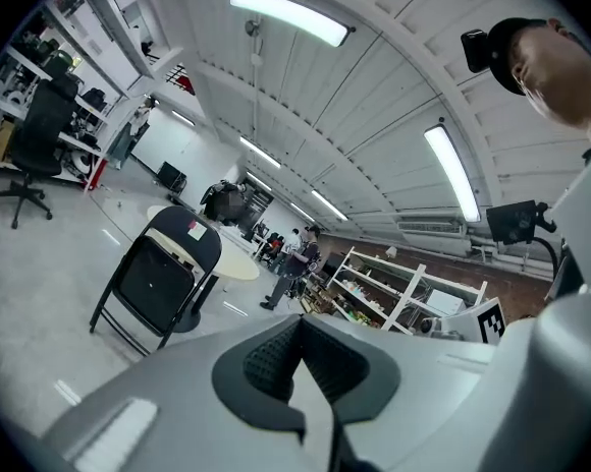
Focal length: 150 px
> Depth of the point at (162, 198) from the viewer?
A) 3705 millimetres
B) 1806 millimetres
A)
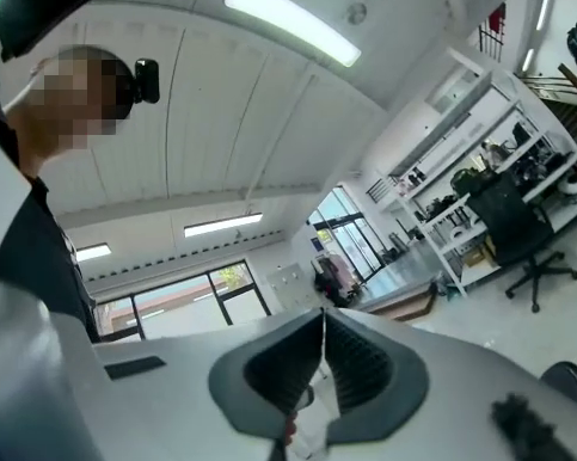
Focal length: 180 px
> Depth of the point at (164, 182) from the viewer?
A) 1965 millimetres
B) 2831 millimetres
A)
